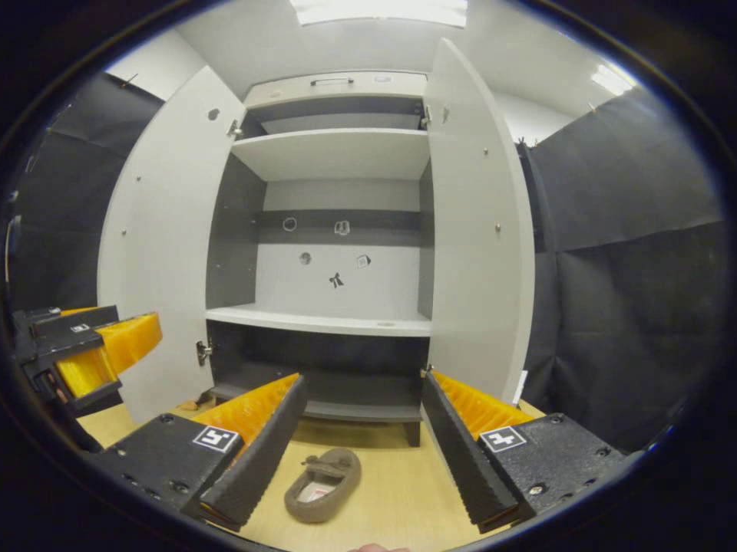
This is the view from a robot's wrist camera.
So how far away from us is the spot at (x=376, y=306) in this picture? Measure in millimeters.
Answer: Roughly 697mm
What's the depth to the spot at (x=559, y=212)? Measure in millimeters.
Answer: Roughly 886mm
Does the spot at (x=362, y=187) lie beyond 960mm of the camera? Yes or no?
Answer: No
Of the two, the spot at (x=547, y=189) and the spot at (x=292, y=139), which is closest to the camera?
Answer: The spot at (x=292, y=139)
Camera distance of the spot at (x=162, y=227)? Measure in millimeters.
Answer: Roughly 298mm
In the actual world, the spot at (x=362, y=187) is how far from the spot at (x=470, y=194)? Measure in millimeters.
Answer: Roughly 495mm
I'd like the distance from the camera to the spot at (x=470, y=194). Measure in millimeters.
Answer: Roughly 269mm
